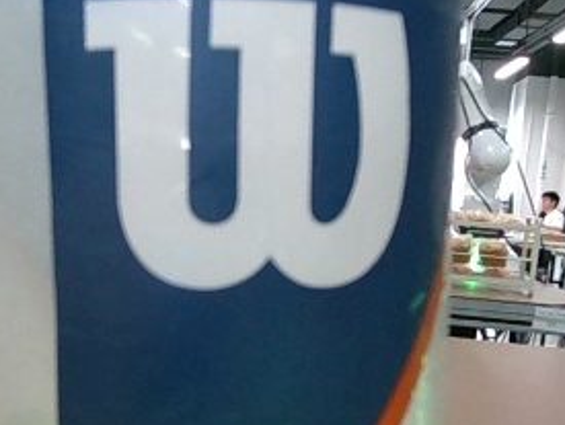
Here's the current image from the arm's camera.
Find the distance between the spot at x=329, y=323 and the camera.
About 0.090m from the camera.

What is the distance between the camera and the spot at x=348, y=267?
Close to 0.091m.

Depth of the spot at x=3, y=341 from the viewer?
Looks like 0.089m.

Can you tell if the spot at x=44, y=403 is closer to the camera than the spot at x=487, y=267?
Yes

How far back from the lens is the spot at x=533, y=296?
Roughly 1.862m from the viewpoint.

How far apart, point to point, are the spot at x=487, y=267 and the spot at x=329, y=323?
Estimated: 1.955m.

depth of the spot at x=457, y=393
It's about 0.783m away.

